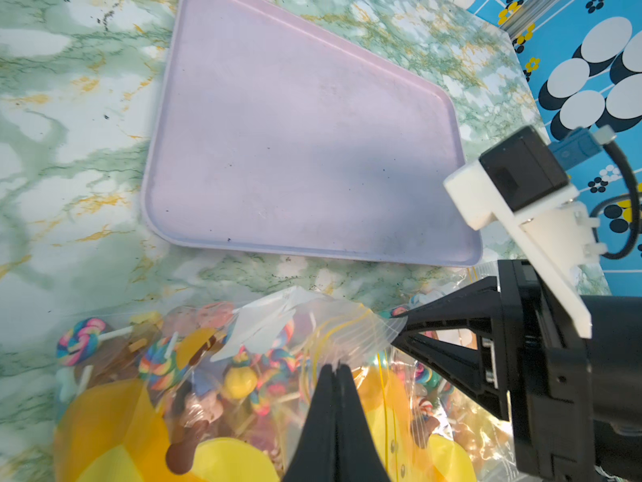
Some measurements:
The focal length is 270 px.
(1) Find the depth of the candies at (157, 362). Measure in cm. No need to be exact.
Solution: 16 centimeters.
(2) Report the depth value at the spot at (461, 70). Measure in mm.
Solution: 484 millimeters.
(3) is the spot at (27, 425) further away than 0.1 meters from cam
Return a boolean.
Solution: True
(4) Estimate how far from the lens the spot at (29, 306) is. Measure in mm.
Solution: 176 millimeters.
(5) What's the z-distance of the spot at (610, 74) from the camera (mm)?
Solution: 526 millimeters.
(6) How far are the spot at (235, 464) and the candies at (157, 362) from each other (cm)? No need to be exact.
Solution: 7 centimeters.
